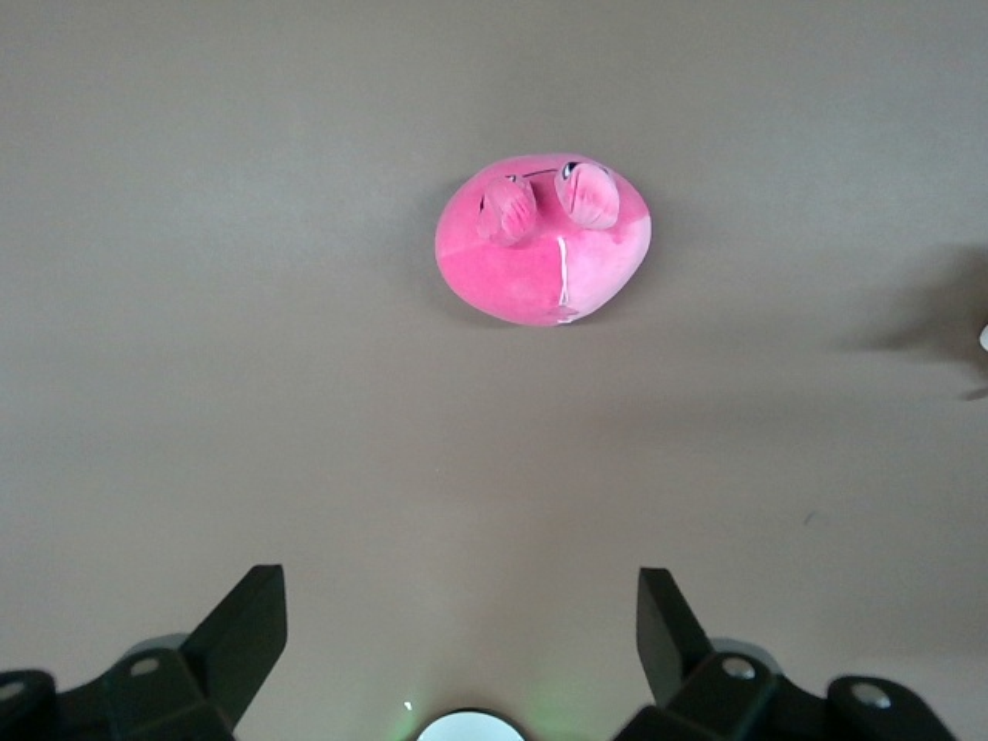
> Still short of the pink toy located at (544,235) after the jaws advance 16 centimeters straight ahead?
yes
> From the wrist camera view, is the pink toy located at (544,235) on the gripper's left side?
no
> From the end effector's own viewpoint, up or down to point at the pink toy located at (544,235)?
up
